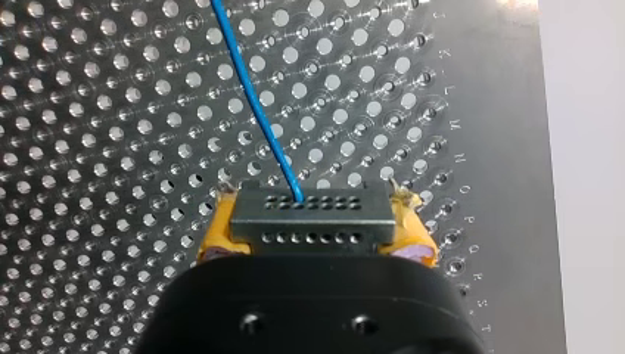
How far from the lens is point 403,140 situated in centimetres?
26.4

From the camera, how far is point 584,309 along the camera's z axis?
1.046 feet

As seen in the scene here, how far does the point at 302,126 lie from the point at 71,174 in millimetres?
159

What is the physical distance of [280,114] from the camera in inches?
10.47

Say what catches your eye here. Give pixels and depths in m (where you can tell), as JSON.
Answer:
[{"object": "blue cable", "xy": [254, 103]}, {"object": "connector", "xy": [308, 214]}, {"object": "perforated table", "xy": [96, 148], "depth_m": 0.286}]

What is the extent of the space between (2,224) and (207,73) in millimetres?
188

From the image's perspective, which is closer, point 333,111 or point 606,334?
point 333,111

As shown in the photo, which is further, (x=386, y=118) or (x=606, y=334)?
(x=606, y=334)

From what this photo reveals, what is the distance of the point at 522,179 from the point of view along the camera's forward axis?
265mm

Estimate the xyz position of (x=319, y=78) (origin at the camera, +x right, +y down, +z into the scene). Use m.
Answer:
(0.003, -0.064, 0.257)

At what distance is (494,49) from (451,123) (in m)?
0.045

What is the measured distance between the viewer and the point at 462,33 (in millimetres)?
245

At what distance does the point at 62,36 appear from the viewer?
0.265 m

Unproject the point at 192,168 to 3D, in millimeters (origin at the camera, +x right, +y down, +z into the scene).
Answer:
(-78, -13, 284)

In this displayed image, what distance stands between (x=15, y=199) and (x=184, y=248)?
12.1 centimetres

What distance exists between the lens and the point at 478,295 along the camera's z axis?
29.2 cm

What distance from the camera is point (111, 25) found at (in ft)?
0.855

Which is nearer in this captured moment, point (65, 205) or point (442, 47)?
point (442, 47)
